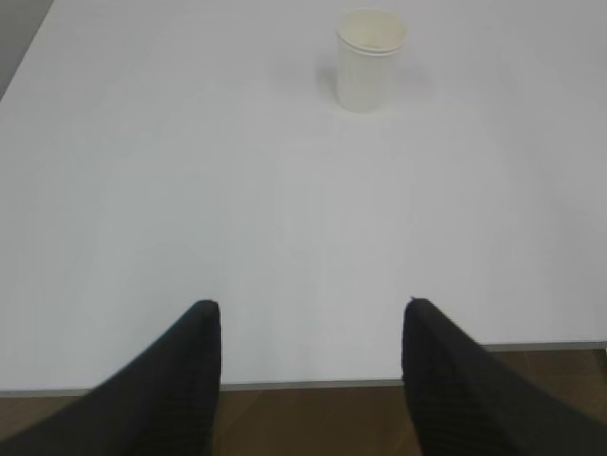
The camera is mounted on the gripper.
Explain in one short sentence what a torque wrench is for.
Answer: A torque wrench tightens bolts or nuts to a set amount of torque.
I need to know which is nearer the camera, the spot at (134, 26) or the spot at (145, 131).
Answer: the spot at (145, 131)
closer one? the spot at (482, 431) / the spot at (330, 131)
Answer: the spot at (482, 431)
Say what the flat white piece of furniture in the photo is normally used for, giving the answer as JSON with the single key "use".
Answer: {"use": "holding things on its top"}
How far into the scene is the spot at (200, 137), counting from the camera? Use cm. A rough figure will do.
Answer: 48 centimetres
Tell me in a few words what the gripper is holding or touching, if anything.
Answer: nothing
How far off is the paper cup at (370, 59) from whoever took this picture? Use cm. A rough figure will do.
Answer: 46 centimetres
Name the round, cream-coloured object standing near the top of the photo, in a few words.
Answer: a cup-like container
